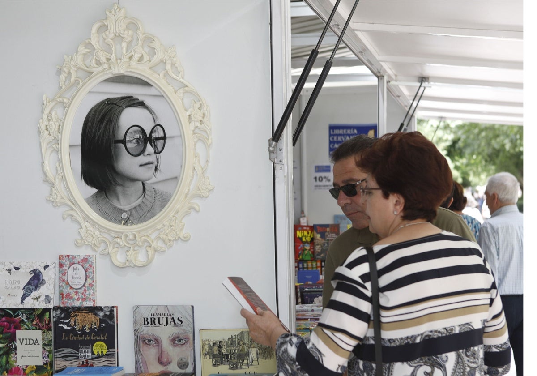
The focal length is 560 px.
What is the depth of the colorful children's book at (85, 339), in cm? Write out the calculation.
Edges: (85, 306), (85, 366)
Actual size ≈ 27.0 cm
Size in pixels = 366 - 306 = 60 px
Distance = focal length * actual size / size in pixels = 560 * 27.0 / 60 = 252.0 cm
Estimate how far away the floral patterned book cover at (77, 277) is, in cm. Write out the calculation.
Edges: (77, 254), (77, 306)
Actual size ≈ 23.5 cm
Size in pixels = 306 - 254 = 52 px
Distance = focal length * actual size / size in pixels = 560 * 23.5 / 52 = 253.1 cm
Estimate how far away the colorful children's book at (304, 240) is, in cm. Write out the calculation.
Edges: (303, 225), (304, 260)
Actual size ≈ 29.8 cm
Size in pixels = sqrt((304 - 303)^2 + (260 - 225)^2) = 35 px
Distance = focal length * actual size / size in pixels = 560 * 29.8 / 35 = 476.8 cm
